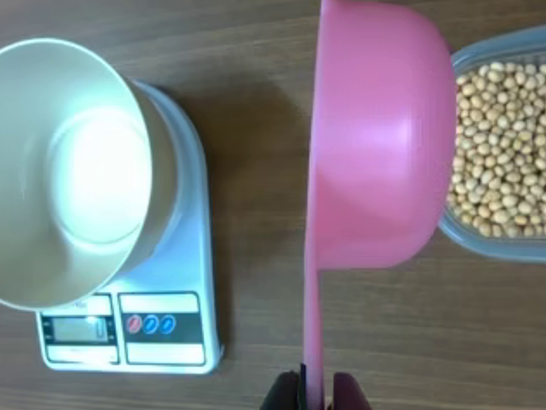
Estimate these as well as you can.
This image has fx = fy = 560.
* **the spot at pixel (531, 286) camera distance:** 0.344 m
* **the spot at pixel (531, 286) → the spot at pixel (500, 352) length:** 0.047 m
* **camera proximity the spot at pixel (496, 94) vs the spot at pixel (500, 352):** the spot at pixel (496, 94)
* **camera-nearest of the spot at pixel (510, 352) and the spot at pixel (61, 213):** the spot at pixel (510, 352)
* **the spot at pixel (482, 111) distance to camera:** 0.292 m
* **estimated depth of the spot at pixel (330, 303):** 0.392 m
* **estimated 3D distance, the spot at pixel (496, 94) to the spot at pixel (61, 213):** 0.316 m
